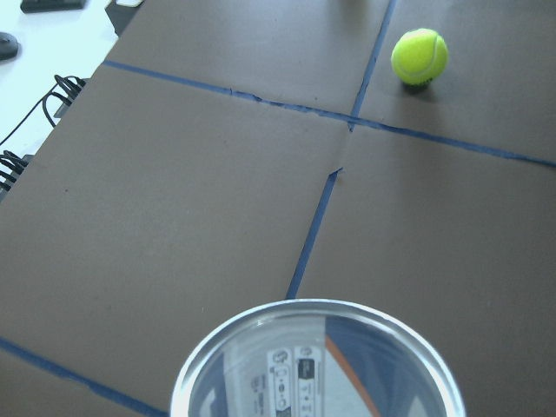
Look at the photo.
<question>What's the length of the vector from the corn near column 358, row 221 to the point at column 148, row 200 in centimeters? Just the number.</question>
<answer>not in the image</answer>
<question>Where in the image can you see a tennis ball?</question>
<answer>column 420, row 56</answer>
